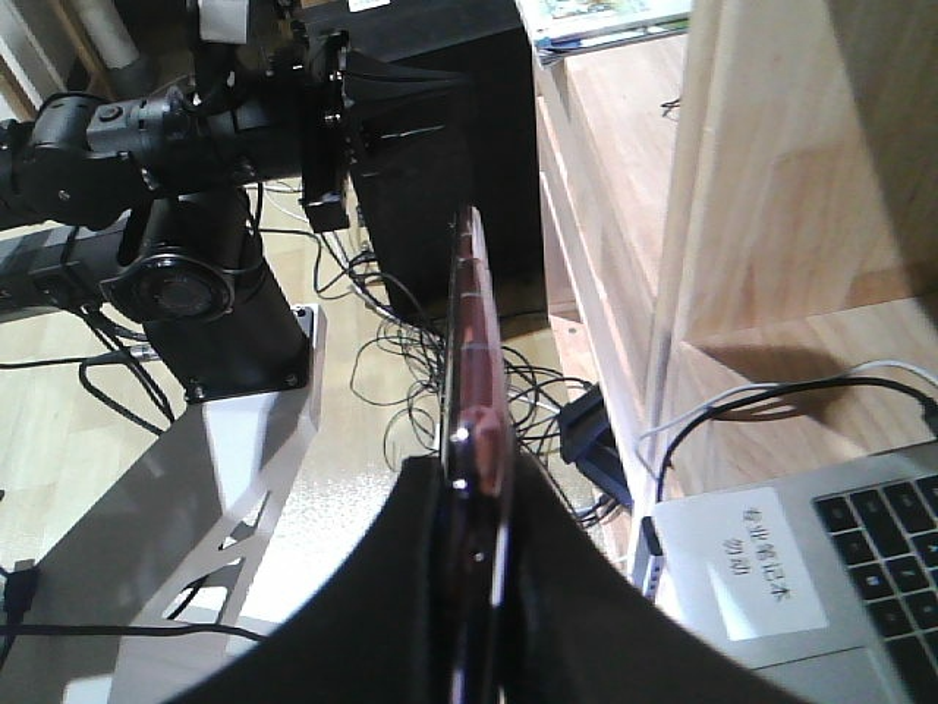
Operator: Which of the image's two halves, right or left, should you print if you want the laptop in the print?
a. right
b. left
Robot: a. right
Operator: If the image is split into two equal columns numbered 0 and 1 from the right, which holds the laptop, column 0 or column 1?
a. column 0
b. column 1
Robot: a. column 0
